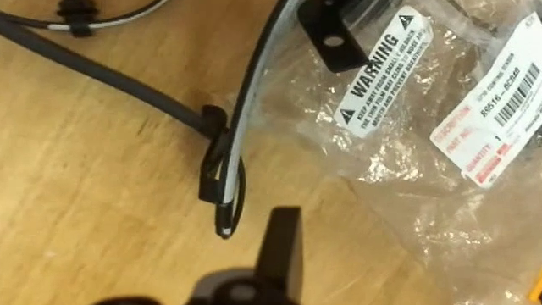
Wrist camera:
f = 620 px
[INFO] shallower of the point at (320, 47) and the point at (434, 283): point at (320, 47)
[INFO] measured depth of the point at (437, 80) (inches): 15
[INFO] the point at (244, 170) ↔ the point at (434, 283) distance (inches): 6
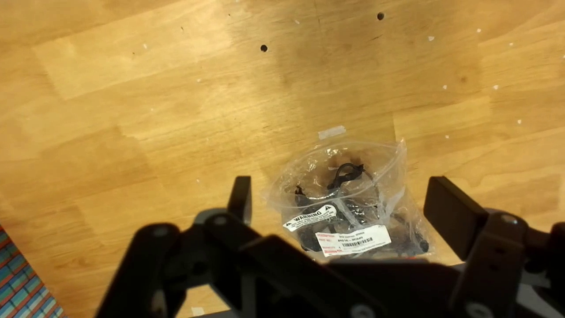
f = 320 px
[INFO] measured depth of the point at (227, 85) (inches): 19
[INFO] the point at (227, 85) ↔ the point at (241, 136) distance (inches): 3
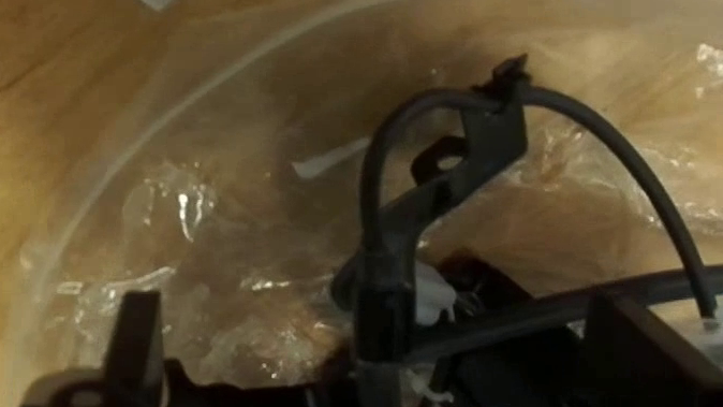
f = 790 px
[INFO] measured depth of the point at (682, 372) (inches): 5
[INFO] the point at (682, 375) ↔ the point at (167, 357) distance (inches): 5
